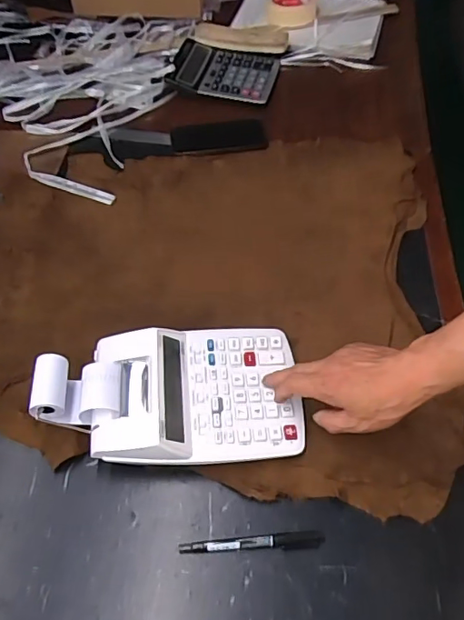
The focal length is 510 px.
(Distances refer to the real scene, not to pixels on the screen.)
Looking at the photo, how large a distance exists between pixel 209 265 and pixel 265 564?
38.9cm

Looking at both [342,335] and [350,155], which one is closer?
[342,335]

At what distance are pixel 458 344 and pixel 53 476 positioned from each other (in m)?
0.424

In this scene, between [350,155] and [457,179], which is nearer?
[350,155]

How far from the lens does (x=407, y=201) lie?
0.786m

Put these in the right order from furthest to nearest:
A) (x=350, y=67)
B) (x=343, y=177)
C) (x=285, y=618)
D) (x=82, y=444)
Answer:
(x=350, y=67) > (x=343, y=177) > (x=82, y=444) > (x=285, y=618)

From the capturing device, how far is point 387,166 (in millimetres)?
839

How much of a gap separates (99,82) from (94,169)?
0.244 meters

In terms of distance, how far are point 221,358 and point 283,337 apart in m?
0.081

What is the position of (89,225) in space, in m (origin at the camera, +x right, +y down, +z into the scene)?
(-0.211, -0.123, 0.766)

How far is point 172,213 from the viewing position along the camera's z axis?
2.536ft

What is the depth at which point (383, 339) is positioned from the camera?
624 millimetres

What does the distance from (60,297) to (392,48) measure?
839mm

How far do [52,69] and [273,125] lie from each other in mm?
475

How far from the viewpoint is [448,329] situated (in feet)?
1.425

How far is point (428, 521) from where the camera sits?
1.643ft

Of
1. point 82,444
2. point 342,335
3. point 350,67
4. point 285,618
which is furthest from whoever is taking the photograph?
point 350,67

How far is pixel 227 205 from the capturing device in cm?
78.3

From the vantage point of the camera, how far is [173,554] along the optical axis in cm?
48.6

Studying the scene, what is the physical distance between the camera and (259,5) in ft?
3.724

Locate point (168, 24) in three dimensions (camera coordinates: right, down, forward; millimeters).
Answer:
(-137, -612, 1143)

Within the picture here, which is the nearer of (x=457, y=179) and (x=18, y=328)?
(x=18, y=328)

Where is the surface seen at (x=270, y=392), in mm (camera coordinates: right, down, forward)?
(42, 91, 562)
